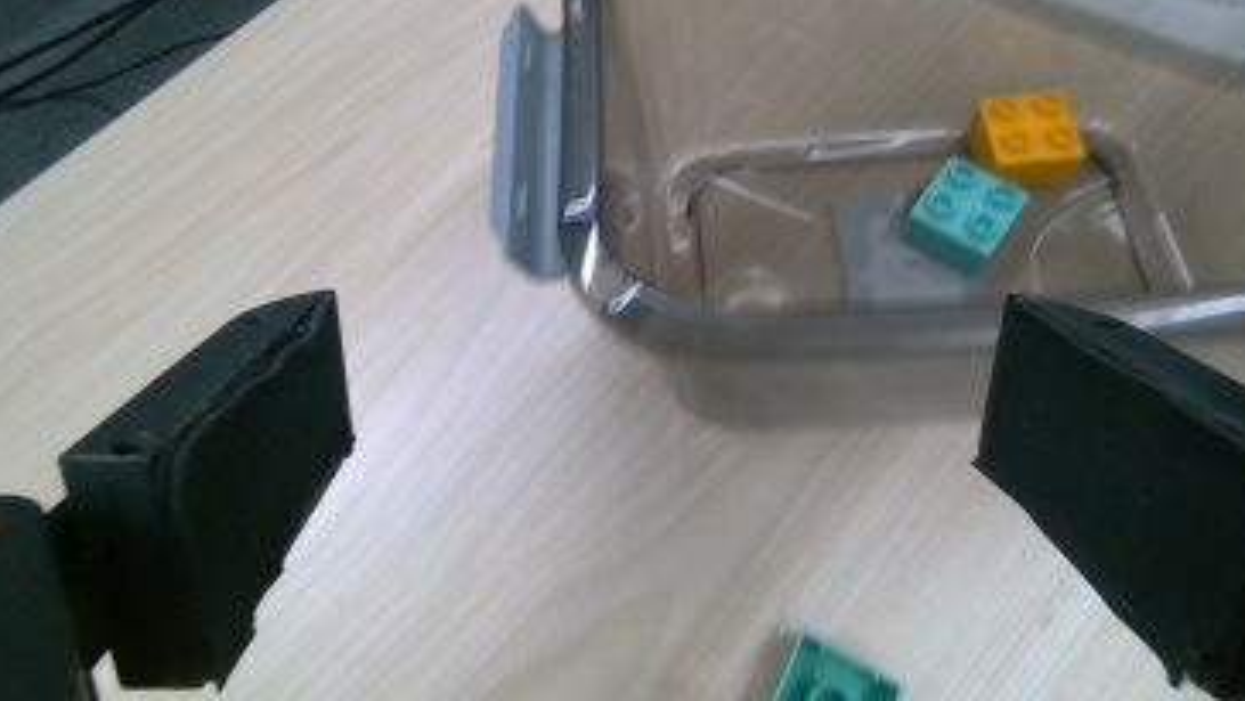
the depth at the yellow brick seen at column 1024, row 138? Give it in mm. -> 285 millimetres
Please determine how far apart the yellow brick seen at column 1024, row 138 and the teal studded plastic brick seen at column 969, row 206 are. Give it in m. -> 0.039 metres
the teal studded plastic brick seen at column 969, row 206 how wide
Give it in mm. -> 33 millimetres
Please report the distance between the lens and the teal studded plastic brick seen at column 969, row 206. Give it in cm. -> 27.6 centimetres
